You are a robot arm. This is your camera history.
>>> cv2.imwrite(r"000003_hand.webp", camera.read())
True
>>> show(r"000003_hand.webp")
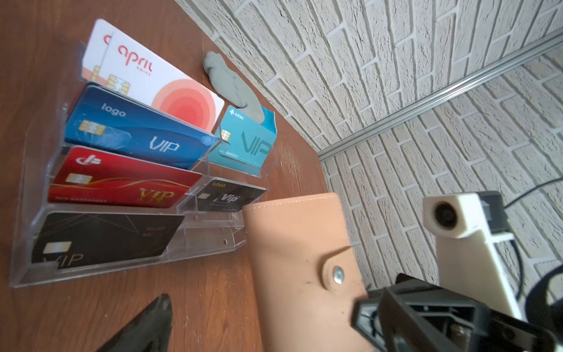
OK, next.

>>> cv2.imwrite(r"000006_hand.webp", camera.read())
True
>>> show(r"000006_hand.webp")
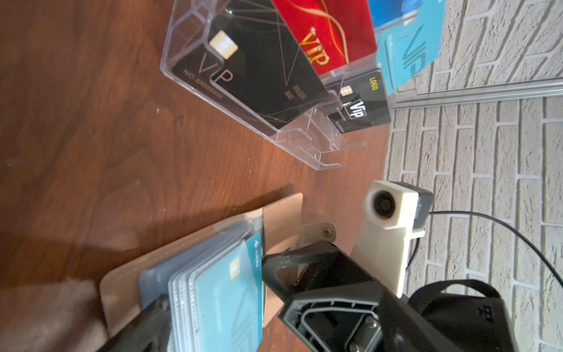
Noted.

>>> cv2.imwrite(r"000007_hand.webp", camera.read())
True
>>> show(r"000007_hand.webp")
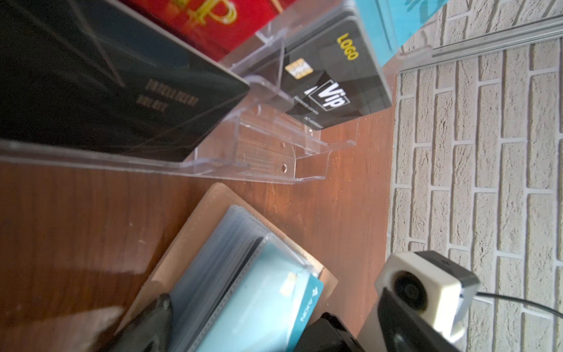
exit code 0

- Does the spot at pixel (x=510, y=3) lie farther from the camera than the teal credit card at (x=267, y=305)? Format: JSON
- {"answer": true}
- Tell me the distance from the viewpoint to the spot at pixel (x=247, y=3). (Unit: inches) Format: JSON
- {"answer_in": 2.6}
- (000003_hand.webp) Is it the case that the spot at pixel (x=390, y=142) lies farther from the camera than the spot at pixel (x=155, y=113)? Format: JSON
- {"answer": true}
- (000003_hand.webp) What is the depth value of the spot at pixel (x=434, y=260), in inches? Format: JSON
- {"answer_in": 24.9}
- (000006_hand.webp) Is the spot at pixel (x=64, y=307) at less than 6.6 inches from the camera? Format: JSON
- {"answer": true}
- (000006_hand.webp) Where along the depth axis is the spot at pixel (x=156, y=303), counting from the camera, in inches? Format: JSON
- {"answer_in": 3.2}
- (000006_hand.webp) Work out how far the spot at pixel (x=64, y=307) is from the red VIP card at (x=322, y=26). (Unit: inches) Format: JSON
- {"answer_in": 6.8}
